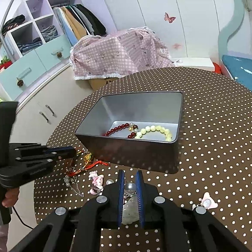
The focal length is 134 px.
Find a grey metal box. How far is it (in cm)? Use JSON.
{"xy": [123, 104], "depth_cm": 23.0}
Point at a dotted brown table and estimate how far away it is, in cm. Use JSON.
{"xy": [226, 141], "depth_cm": 17.1}
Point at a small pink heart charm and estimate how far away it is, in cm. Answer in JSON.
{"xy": [207, 201], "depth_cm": 12.7}
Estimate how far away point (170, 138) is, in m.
0.204
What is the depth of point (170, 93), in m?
0.178
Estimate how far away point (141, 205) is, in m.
0.074
